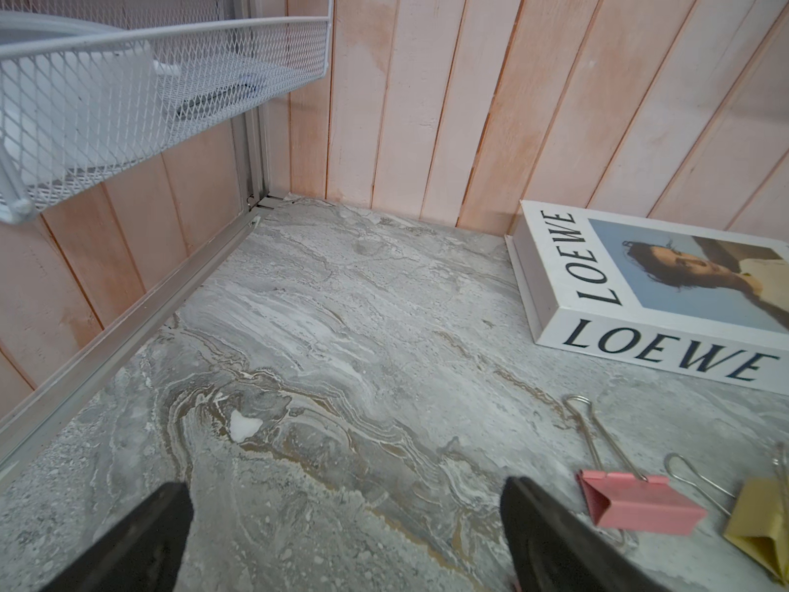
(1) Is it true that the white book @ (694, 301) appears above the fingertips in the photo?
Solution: yes
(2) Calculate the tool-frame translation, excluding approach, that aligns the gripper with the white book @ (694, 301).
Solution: 27.4 centimeters to the right / 2.8 centimeters down
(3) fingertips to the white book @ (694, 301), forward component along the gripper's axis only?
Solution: 17.0 centimeters
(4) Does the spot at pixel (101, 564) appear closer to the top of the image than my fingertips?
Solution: no
